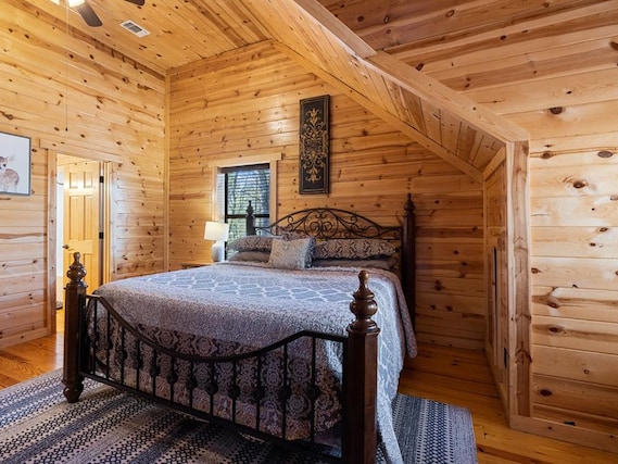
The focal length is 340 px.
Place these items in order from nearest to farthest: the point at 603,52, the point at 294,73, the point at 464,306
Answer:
the point at 603,52 → the point at 464,306 → the point at 294,73

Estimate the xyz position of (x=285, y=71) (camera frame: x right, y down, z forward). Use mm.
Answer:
(-297, -1947, 4049)

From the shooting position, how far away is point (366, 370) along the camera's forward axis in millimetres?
1293

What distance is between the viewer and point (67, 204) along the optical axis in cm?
443

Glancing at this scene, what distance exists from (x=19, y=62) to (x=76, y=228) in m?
2.01

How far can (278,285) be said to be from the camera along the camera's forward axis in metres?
2.22

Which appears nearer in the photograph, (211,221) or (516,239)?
(516,239)

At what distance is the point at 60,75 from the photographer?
11.7ft

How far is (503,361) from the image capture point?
2207mm

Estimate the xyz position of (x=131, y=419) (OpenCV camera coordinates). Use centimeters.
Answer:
(-104, 110, 192)

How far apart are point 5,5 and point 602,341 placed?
17.4 feet

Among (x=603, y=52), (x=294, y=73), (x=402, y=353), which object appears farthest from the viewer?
(x=294, y=73)

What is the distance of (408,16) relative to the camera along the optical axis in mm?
1786

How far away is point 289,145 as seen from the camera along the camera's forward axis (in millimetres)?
4028

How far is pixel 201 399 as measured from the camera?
1.73 meters

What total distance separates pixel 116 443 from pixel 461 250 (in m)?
3.05

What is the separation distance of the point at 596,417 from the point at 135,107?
17.5ft

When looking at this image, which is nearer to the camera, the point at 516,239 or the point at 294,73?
the point at 516,239

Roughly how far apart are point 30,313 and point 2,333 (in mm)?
275

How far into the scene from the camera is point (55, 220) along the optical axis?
11.5ft

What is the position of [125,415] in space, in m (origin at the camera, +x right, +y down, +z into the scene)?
(-1.10, 1.10, 1.96)

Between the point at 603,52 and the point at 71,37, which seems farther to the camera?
the point at 71,37

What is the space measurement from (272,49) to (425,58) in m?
2.89
